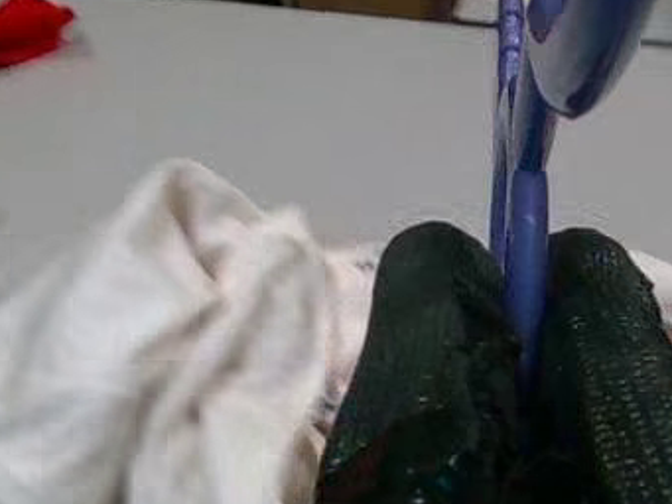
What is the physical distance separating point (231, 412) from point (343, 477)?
0.626 feet

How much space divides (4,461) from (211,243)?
9.1 cm

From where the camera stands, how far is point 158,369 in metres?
0.249

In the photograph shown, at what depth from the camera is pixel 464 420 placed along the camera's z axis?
2.40 inches

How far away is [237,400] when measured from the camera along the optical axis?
253 mm

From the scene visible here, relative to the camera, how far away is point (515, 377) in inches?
2.86

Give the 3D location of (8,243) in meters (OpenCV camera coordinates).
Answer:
(-0.149, -0.005, 0.392)

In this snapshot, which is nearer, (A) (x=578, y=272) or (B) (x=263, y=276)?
(A) (x=578, y=272)

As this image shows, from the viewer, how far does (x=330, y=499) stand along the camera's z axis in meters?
0.064

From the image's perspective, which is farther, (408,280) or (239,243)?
(239,243)

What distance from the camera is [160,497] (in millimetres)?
236

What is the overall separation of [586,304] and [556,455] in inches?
0.65

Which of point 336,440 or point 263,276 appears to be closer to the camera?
point 336,440

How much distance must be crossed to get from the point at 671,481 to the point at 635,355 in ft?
0.043

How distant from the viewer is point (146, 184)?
0.962ft

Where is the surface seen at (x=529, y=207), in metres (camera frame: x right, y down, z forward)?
(0.020, -0.005, 0.082)

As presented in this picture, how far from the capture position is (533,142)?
0.271 ft
